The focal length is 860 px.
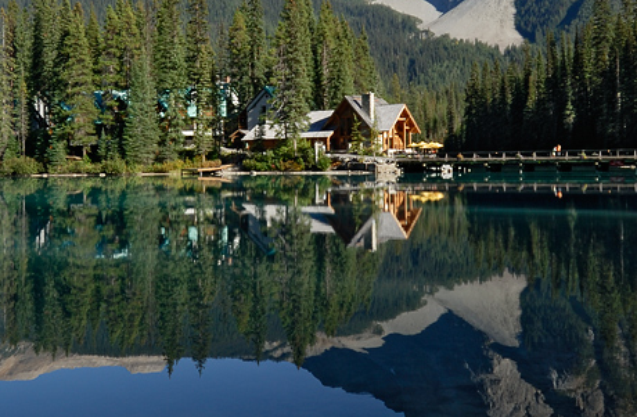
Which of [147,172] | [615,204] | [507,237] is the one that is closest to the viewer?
[507,237]

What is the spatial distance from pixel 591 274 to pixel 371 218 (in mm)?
18151

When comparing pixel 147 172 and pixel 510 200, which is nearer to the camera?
pixel 510 200

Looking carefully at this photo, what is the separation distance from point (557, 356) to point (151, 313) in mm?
8514

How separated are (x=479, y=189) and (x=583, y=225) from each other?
2824 centimetres

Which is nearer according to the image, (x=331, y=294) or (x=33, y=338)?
(x=33, y=338)

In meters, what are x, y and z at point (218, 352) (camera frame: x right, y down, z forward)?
(-1.80, 2.56, 15.64)

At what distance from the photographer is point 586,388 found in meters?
13.0

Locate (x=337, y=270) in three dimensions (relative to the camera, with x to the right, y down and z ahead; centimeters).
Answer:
(52, 171, 2404)

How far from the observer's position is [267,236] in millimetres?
32127

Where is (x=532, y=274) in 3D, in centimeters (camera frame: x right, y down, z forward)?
(555, 170, 2247)

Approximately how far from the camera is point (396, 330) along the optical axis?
1732cm

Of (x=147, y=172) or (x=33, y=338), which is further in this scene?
(x=147, y=172)

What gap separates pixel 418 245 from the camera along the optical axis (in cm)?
2947

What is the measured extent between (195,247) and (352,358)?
47.1 ft

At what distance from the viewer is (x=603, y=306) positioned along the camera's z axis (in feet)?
59.9

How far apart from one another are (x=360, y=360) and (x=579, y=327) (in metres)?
4.50

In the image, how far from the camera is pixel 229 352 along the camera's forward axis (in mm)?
15620

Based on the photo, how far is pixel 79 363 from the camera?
49.5 feet

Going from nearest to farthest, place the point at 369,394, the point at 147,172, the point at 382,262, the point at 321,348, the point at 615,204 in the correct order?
the point at 369,394
the point at 321,348
the point at 382,262
the point at 615,204
the point at 147,172

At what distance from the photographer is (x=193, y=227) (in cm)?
3518

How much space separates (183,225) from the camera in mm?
36330

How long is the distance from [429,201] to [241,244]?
22.7 metres
